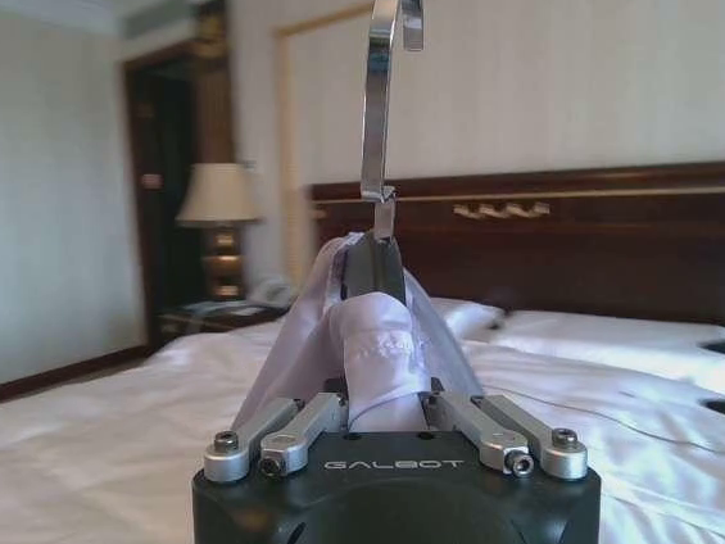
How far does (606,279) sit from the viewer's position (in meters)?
1.838

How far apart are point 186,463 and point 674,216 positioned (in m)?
1.648

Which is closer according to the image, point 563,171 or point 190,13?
point 563,171

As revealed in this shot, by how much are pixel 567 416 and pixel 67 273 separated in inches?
129.75

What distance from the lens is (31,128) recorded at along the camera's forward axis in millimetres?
3077

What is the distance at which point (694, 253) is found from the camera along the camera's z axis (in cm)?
167.1

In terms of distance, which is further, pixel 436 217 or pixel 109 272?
pixel 109 272

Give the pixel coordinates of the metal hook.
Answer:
(379, 80)

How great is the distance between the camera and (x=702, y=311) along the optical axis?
1683mm

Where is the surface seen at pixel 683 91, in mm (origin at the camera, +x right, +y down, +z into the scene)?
(1055, -593, 1674)

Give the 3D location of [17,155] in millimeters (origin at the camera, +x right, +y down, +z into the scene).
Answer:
(-2111, -711, 3020)

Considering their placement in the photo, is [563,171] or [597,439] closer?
[597,439]

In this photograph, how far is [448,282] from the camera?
2.200 metres

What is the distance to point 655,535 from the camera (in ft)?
2.501

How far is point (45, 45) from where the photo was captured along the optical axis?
311.1 cm

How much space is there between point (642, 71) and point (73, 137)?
10.722 ft

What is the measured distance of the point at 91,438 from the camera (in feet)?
3.709

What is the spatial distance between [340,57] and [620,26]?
1.212 m
